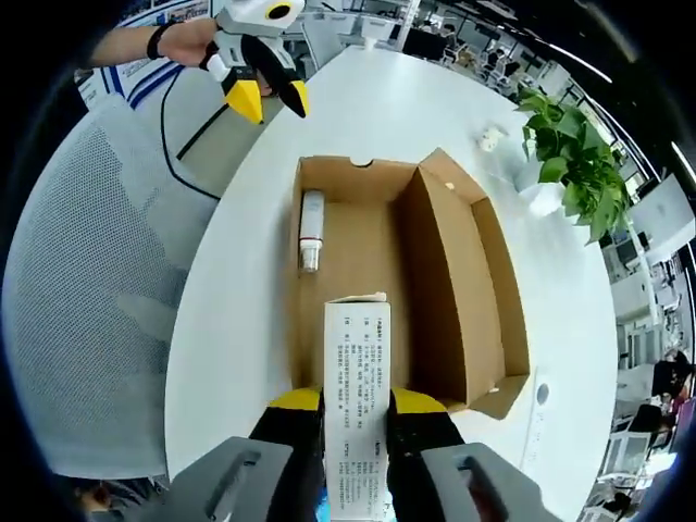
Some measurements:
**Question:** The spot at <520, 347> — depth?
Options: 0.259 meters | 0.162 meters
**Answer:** 0.259 meters

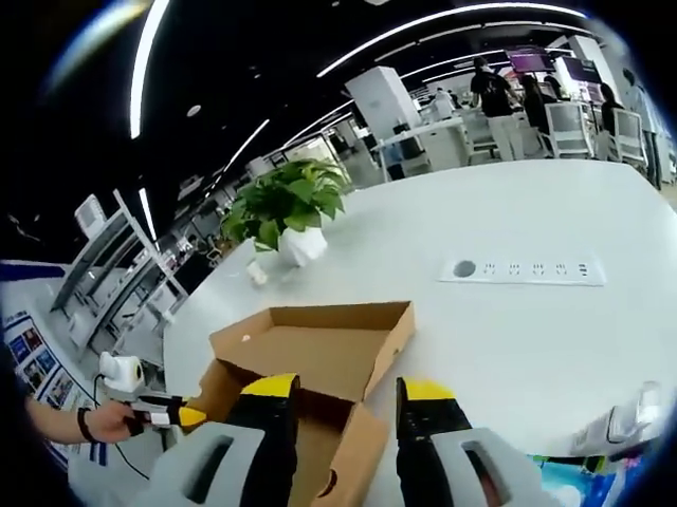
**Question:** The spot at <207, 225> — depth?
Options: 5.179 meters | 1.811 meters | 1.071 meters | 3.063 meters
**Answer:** 5.179 meters

